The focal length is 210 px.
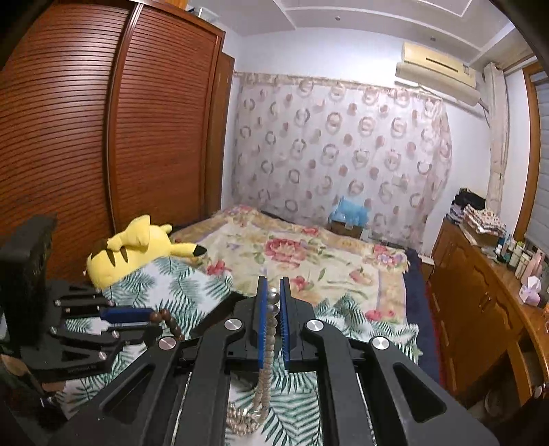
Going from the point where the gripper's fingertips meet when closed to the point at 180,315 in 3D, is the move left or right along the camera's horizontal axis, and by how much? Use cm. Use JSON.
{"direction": "left", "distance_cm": 19.0}

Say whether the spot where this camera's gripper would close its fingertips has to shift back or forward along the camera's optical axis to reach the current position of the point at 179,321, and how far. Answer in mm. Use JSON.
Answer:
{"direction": "forward", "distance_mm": 235}

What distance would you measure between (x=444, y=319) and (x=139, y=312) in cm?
187.0

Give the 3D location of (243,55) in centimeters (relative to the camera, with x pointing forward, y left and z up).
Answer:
(185.2, 36.0, 210.7)

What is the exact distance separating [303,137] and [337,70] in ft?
2.743

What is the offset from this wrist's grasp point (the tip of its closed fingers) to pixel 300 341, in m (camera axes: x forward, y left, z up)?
(-0.055, -0.009, -0.006)

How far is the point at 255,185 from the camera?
236.5 centimetres

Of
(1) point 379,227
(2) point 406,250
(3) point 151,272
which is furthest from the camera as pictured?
(1) point 379,227

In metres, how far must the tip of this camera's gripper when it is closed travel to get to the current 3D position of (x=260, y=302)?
0.034

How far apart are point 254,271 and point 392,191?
157.2 cm

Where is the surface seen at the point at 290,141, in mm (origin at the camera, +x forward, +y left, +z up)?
(2031, -176, 923)

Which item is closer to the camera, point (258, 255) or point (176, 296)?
point (176, 296)

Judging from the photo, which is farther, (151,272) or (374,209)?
(374,209)

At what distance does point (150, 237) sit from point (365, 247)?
1.268 metres

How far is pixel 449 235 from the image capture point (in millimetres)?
1448

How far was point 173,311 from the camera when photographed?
38.3 centimetres

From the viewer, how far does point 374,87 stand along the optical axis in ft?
4.920

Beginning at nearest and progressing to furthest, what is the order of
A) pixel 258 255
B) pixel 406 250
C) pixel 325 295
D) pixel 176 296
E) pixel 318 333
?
pixel 318 333
pixel 176 296
pixel 325 295
pixel 258 255
pixel 406 250

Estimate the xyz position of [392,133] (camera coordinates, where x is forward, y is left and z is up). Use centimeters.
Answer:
(160.1, -111.1, 91.3)

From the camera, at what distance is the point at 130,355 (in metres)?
0.262

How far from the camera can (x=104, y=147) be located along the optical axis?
2.282 ft

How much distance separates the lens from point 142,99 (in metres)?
0.754

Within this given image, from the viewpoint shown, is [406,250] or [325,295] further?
[406,250]

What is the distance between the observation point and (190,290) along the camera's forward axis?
44.9 cm

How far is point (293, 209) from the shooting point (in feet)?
7.459

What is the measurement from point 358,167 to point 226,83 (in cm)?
171.1

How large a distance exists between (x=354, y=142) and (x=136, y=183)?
1831 millimetres
